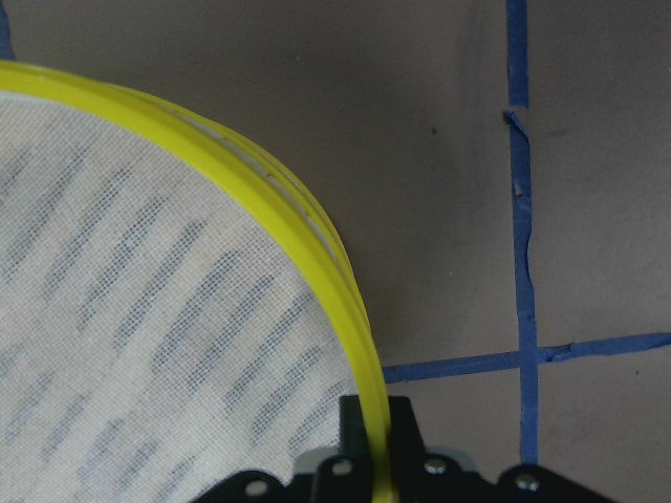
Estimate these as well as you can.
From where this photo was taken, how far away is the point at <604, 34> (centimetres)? 23.6
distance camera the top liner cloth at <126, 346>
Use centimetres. 16.0
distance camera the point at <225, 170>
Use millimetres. 119
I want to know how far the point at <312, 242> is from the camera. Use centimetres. 12.5
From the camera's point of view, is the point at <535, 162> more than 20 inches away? No
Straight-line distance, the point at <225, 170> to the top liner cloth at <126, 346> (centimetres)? 7.8
